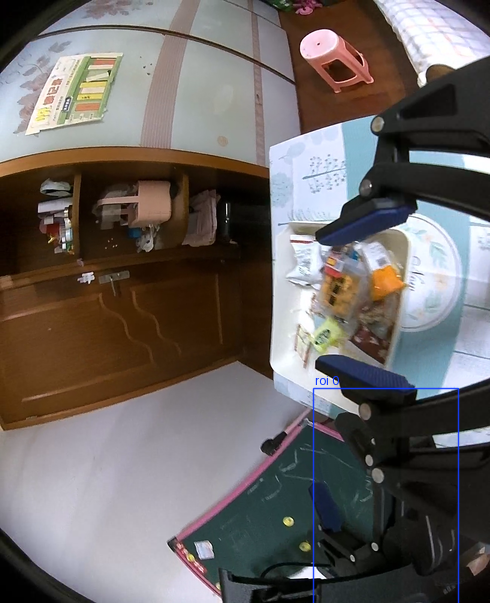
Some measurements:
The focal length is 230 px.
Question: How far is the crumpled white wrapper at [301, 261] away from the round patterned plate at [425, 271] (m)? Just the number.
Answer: 0.224

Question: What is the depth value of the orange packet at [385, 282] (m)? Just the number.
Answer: 0.267

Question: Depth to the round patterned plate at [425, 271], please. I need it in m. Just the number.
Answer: 0.298

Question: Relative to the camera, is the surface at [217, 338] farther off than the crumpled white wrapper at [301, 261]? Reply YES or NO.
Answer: YES

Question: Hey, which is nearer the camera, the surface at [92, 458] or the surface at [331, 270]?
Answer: surface at [331, 270]

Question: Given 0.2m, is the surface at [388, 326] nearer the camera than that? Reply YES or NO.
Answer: NO

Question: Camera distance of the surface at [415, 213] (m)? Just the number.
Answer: 0.290

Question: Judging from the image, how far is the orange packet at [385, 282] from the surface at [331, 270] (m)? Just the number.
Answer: 0.119

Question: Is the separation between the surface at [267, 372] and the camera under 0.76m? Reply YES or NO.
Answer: NO

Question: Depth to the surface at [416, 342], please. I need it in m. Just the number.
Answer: 0.326

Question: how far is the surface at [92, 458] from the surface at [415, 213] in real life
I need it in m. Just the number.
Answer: 1.473

